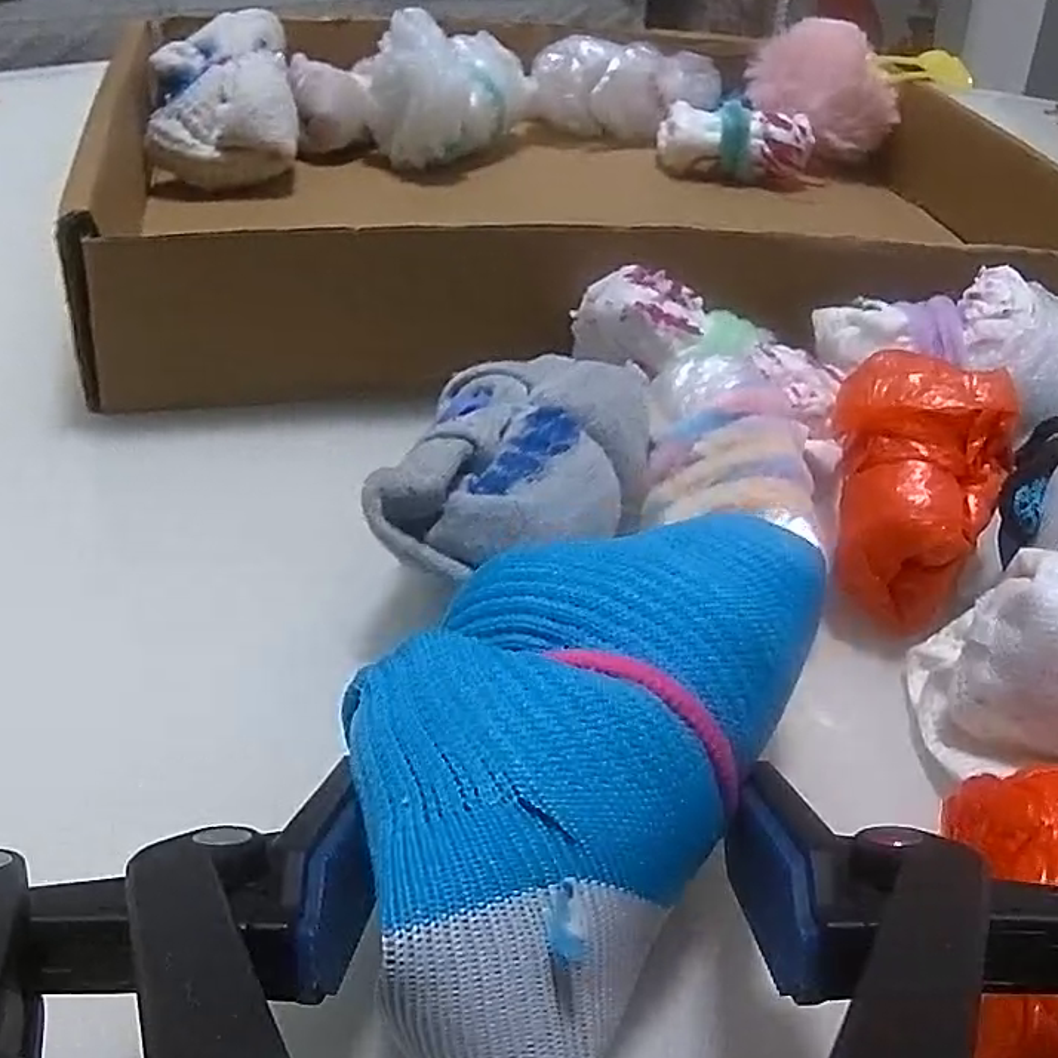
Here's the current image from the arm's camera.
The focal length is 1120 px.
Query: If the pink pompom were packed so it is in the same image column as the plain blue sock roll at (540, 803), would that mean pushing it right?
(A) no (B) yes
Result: (A) no
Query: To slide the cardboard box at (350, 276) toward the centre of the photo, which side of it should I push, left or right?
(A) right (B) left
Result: (B) left
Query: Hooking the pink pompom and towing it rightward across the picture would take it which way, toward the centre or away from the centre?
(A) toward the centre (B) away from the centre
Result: (B) away from the centre
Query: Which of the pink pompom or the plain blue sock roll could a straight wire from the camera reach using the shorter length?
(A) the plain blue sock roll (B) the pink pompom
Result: (A) the plain blue sock roll
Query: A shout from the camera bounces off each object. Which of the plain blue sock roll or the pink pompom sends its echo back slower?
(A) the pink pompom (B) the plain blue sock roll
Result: (A) the pink pompom
